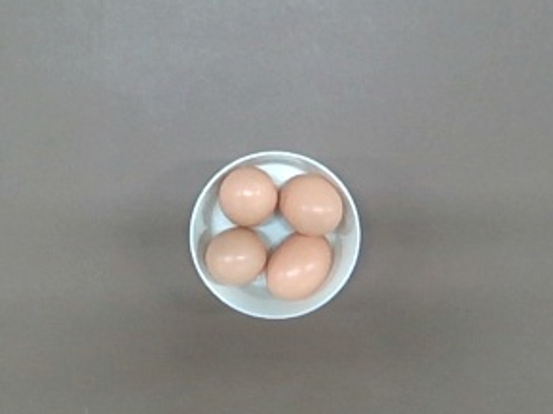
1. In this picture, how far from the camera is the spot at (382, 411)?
about 59.2 cm
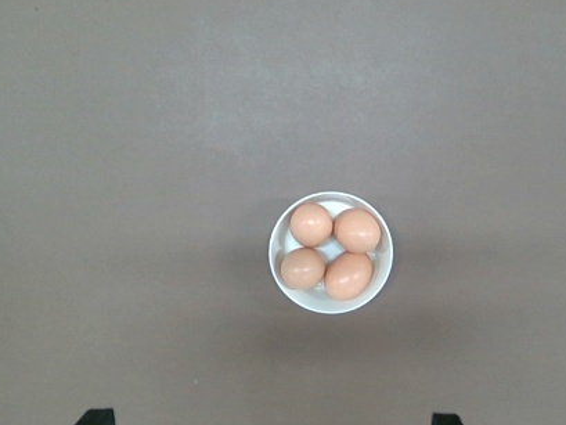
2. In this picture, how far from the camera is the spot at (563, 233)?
about 54.3 cm
